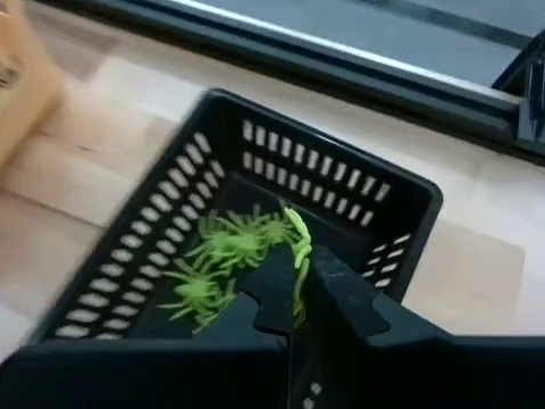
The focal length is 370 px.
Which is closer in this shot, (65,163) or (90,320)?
(90,320)

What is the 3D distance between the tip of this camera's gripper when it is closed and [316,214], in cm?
8.9

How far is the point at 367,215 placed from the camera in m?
0.181

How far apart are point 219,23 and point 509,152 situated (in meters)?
0.188

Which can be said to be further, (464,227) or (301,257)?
(464,227)

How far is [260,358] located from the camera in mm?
34

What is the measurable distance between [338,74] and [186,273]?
0.140 metres

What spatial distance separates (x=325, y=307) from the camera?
0.263 feet

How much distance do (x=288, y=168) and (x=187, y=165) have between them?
5.7cm

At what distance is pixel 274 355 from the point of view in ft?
0.114

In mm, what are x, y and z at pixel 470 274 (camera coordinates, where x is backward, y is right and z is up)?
(-187, 101, -35)

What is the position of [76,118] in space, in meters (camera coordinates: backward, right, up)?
(-0.228, -0.122, 0.053)

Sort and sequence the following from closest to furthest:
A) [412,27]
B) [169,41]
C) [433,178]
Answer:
[433,178], [169,41], [412,27]

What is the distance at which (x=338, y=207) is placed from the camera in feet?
0.614

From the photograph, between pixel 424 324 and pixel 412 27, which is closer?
pixel 424 324

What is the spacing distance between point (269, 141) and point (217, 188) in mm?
40

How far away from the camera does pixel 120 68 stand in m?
0.241

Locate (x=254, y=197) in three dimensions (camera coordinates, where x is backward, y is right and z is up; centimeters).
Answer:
(-20.0, -0.9, 0.4)

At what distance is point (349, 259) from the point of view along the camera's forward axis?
0.614 ft

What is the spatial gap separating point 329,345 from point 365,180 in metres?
0.099

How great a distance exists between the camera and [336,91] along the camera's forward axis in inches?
8.85

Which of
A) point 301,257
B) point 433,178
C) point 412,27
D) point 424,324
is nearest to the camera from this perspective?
point 424,324

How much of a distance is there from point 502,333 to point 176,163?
0.173 meters

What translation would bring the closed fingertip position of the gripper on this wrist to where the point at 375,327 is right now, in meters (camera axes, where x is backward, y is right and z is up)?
(0.047, 0.007, -0.003)

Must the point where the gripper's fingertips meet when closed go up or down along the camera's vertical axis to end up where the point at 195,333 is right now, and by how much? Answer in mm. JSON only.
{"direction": "down", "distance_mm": 43}

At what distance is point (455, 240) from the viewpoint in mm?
193

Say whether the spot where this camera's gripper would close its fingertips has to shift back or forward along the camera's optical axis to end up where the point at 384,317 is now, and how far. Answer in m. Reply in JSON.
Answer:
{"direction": "back", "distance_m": 0.044}
